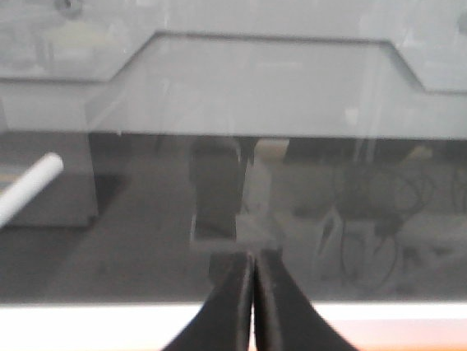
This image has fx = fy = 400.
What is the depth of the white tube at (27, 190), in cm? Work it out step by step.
Actual size ≈ 3.9 cm
Edge pixels: (17, 178), (34, 197)
Apparent size = √((34 - 17)² + (197 - 178)²) = 25 px
Depth = focal length · actual size / apparent size = 400 · 3.9 / 25 = 62.4 cm
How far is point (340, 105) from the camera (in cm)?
97.8
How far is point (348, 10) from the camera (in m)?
0.870
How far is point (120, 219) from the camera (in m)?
0.599
